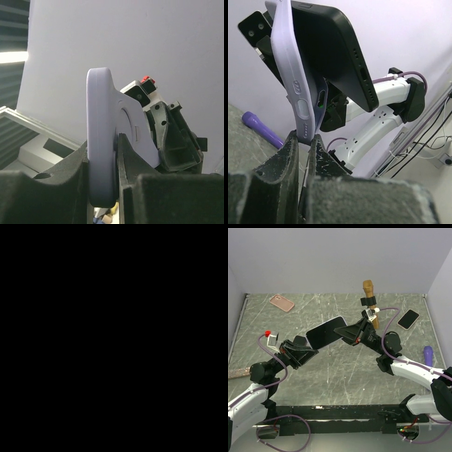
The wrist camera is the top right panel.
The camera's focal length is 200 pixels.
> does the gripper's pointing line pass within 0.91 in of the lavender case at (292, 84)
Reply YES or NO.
NO
